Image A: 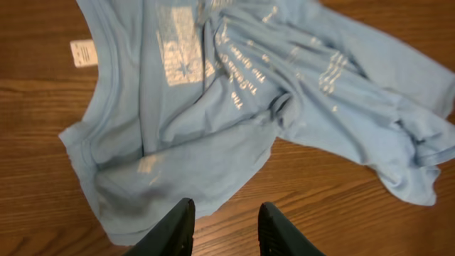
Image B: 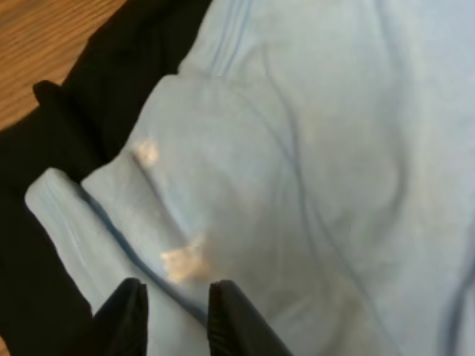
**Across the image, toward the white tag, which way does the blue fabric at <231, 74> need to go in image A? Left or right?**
Left

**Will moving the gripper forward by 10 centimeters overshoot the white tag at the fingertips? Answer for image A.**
No

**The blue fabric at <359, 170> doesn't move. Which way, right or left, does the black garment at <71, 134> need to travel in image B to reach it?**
Right

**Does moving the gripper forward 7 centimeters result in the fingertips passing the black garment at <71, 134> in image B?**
No

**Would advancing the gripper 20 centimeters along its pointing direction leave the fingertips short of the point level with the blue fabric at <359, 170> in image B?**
No

